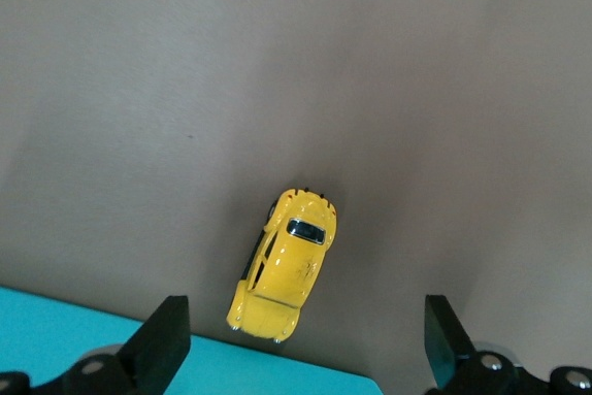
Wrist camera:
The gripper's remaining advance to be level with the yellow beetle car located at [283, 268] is 8.2 cm.
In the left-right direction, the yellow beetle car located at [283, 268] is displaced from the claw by 2.1 cm to the left.
